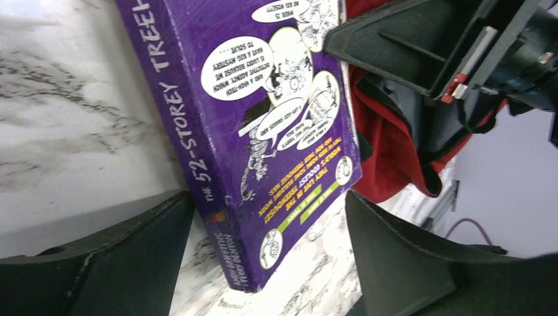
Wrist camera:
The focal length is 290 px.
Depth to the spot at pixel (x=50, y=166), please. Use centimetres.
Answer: 10.6 centimetres
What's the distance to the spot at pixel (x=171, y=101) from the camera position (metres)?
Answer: 0.113 metres
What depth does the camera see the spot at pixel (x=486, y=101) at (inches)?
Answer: 10.4 inches
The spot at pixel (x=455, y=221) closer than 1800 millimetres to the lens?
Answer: Yes
